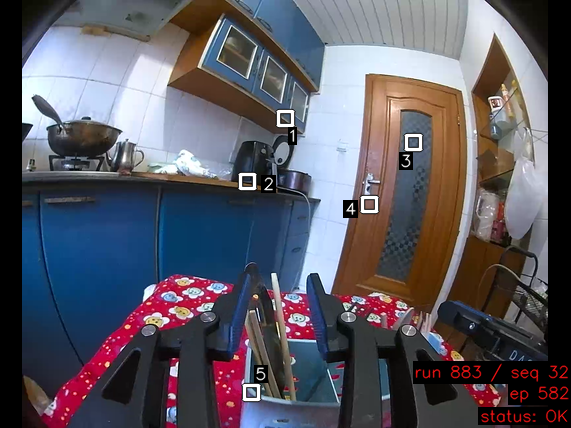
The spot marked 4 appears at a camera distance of 1.38 m.
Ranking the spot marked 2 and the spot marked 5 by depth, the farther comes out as the spot marked 2.
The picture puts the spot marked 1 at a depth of 1.30 m.
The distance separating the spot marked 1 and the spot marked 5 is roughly 1.49 m.
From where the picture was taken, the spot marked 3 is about 1.17 m away.
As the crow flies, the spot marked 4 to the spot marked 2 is 0.87 m.
